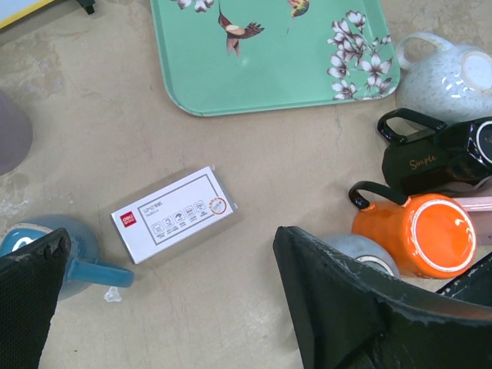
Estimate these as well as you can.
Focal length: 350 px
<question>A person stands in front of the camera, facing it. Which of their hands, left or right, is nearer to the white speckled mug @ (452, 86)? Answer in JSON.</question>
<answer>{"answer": "left"}</answer>
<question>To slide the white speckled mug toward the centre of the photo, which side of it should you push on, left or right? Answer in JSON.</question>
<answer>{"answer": "right"}</answer>
